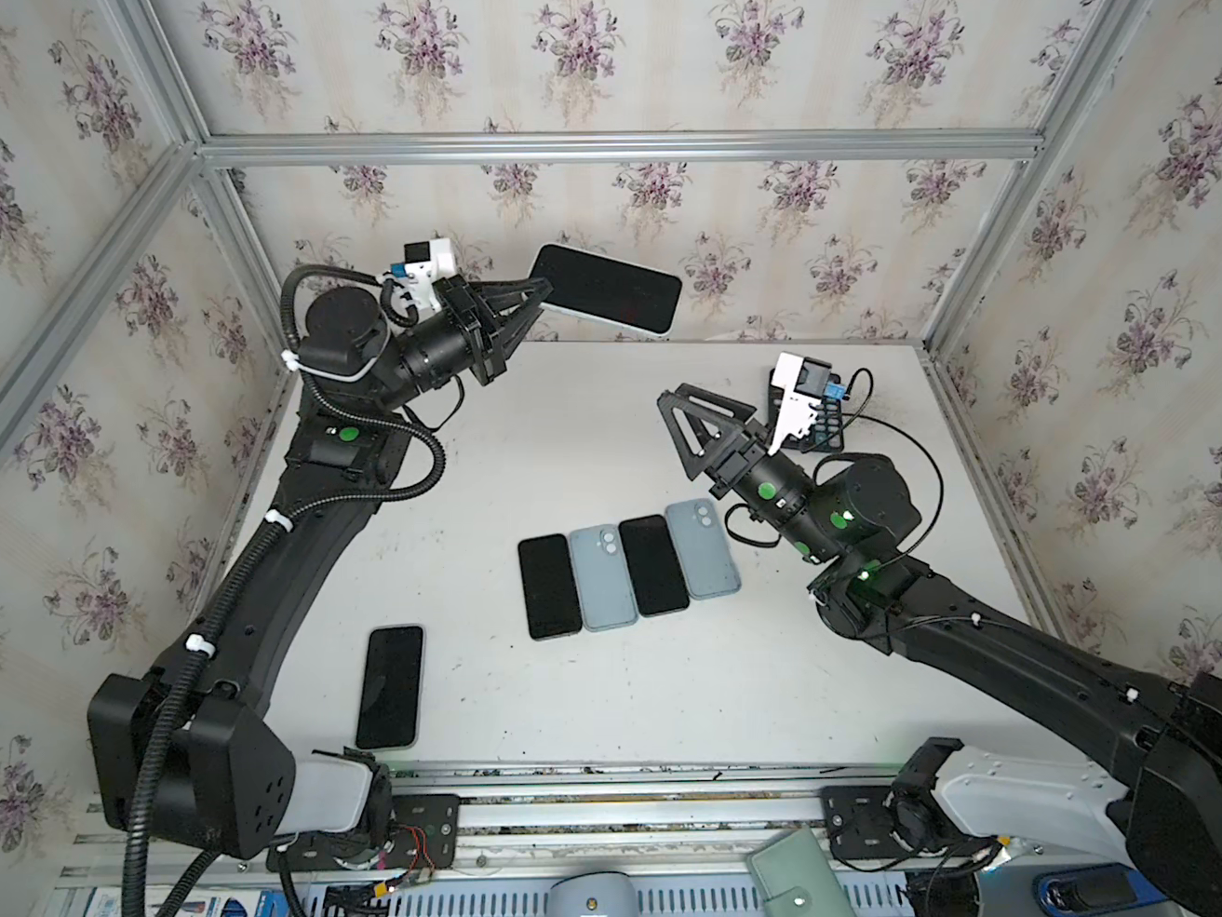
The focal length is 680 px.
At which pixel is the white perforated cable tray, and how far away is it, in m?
(704, 896), 0.710 m
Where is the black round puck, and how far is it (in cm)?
(946, 898), 72.0 cm
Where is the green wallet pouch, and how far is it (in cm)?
(796, 882), 70.8 cm
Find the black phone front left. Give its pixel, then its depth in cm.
(388, 717), 80.7 cm
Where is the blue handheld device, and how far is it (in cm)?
(1078, 894), 66.4 cm
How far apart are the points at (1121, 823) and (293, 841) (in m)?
0.753
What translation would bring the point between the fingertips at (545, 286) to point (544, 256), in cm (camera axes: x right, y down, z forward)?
-0.3, -3.3, 2.1
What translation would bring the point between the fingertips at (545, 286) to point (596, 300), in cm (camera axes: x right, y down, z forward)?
4.9, 1.4, -0.4
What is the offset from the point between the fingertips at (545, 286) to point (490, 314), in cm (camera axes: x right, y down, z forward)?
-4.6, 3.3, -4.2
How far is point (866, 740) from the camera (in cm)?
81.4
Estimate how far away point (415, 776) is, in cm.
80.3
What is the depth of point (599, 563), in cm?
95.2
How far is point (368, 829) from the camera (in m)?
0.653
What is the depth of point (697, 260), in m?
1.181
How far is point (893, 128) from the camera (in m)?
1.006
